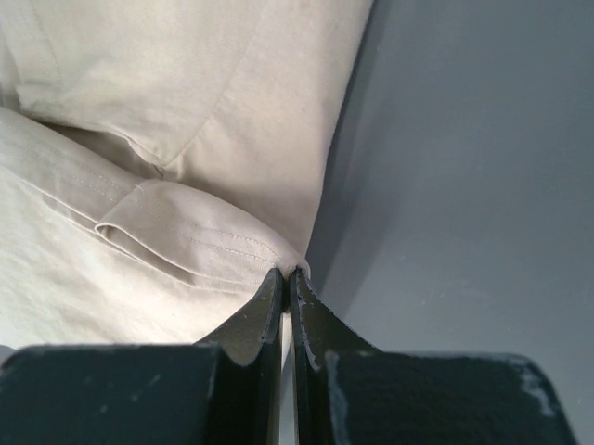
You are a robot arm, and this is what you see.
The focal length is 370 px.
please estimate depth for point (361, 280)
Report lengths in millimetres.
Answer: 200
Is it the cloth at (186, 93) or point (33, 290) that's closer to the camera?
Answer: cloth at (186, 93)
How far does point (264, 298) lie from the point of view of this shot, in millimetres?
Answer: 108
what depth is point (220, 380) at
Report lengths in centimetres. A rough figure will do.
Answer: 3
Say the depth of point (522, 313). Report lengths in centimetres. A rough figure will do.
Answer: 18
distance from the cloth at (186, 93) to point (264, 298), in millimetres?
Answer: 115
